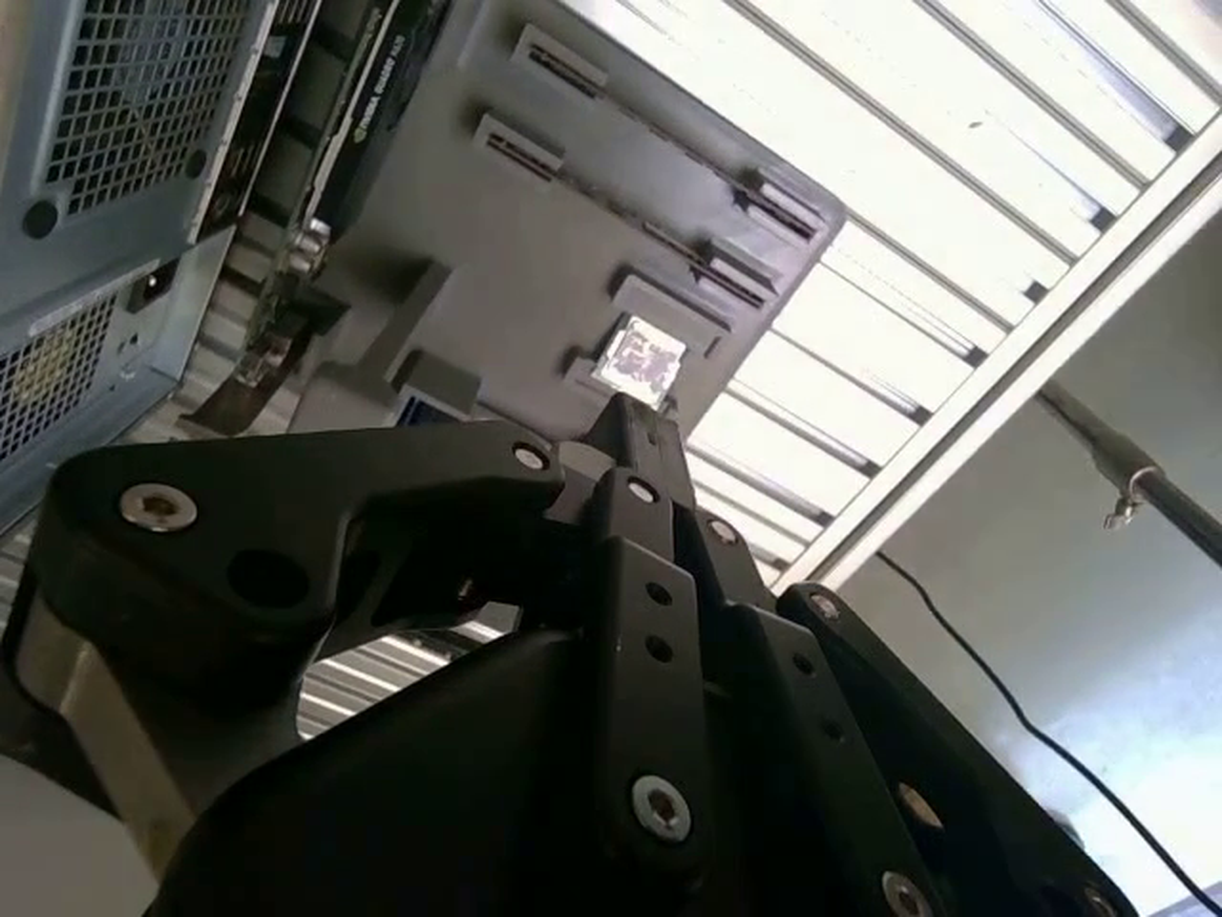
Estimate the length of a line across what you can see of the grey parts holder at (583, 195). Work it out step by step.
True size ≈ 15.8 cm
Opposite edges: (473, 373), (667, 82)
Size in the image = √((667 − 473)² + (373 − 82)²) = 350 px
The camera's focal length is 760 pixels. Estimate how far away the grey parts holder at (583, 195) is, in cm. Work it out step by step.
Depth = focal length × true size ÷ size in the image = 760 × 15.8 ÷ 350 = 34.3 cm
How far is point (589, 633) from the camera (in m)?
0.085
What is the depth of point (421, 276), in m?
0.348
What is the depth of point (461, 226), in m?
0.336
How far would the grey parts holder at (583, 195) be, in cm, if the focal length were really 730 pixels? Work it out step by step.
Depth = focal length × true size ÷ size in the image = 730 × 15.8 ÷ 350 = 33.0 cm
